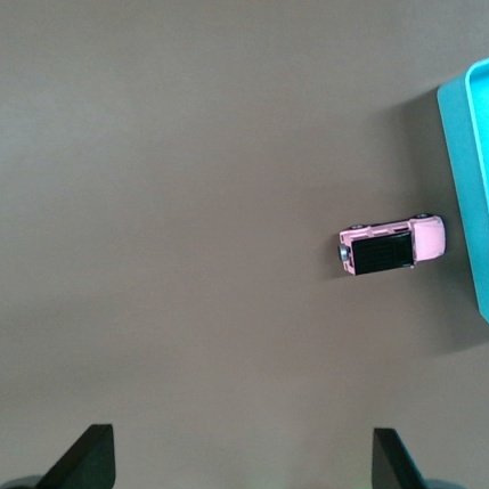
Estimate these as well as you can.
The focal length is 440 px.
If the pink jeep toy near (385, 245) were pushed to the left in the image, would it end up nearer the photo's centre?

Yes

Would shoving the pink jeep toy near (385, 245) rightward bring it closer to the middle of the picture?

No

